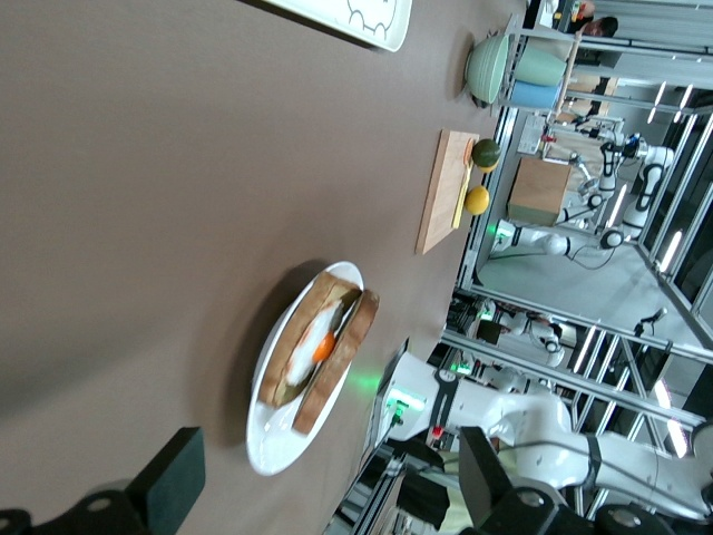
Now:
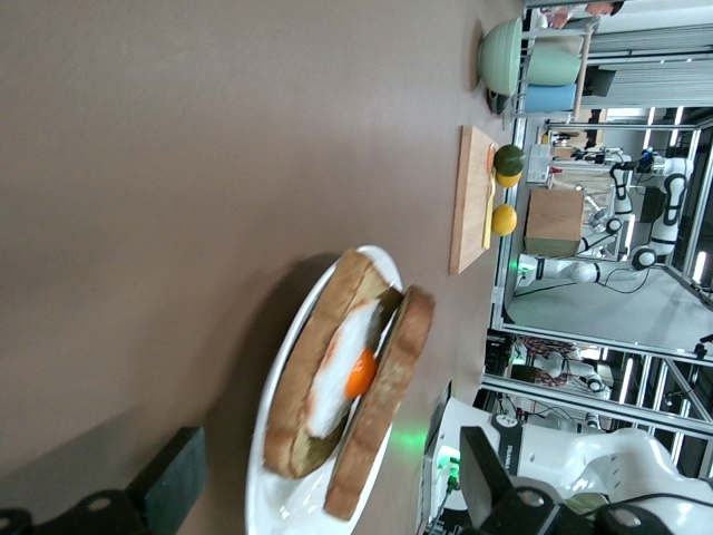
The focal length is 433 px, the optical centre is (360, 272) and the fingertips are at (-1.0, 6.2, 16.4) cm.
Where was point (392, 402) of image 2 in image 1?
[341, 370]
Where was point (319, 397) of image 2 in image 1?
[295, 362]
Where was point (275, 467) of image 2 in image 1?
[264, 400]
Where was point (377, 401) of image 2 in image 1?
[331, 368]
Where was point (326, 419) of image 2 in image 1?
[299, 374]
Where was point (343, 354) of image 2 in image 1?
[313, 337]
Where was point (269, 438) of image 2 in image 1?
[262, 383]
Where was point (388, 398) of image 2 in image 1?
[338, 367]
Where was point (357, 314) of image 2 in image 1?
[324, 313]
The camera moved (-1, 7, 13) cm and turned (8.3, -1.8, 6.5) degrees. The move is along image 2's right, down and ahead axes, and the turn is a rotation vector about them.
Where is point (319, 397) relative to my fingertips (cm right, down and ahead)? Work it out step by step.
Same point in image 1: (295, 362)
Lens distortion: small
Corrected for the turn = (295, 362) rotated by (-8.3, 1.8, -6.5) degrees = (321, 436)
Disparity in y = 436 - 397 = 39 px
Pixels from centre = 436 - 272 = 164 px
Depth = (focal length * move down - pixels from centre * move ahead) / disparity = (433 * 7 - 164 * 13) / 39 = (3031 - 2132) / 39 = 899 / 39 = 23.1 cm
Right of the camera = (x - centre x) * depth / focal length = (319 - 360) * 23.1 / 433 = -2.2 cm
Down from the camera = (y - centre y) * depth / focal length = (397 - 272) * 23.1 / 433 = 6.7 cm
From the fingertips = (right, down, depth) - fingertips = (-2.2, 6.7, 23.1) - (-1.0, 6.2, 16.4) = (-1.2, 0.5, 6.7) cm
Between the fingers? no
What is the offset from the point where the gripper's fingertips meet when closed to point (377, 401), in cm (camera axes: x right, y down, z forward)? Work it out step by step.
Same point in image 1: (331, 368)
Lens distortion: small
Corrected for the turn = (331, 368) rotated by (-8.3, 1.8, -6.5) degrees = (359, 438)
Disparity in y = 438 - 401 = 37 px
Pixels from centre = 438 - 272 = 166 px
Depth = (focal length * move down - pixels from centre * move ahead) / disparity = (433 * 7 - 166 * 13) / 37 = (3031 - 2158) / 37 = 873 / 37 = 23.6 cm
Right of the camera = (x - centre x) * depth / focal length = (377 - 360) * 23.6 / 433 = 0.9 cm
Down from the camera = (y - centre y) * depth / focal length = (401 - 272) * 23.6 / 433 = 7.0 cm
From the fingertips = (right, down, depth) - fingertips = (0.9, 7.0, 23.6) - (-1.0, 6.2, 16.4) = (1.9, 0.8, 7.2) cm
Between the fingers? no
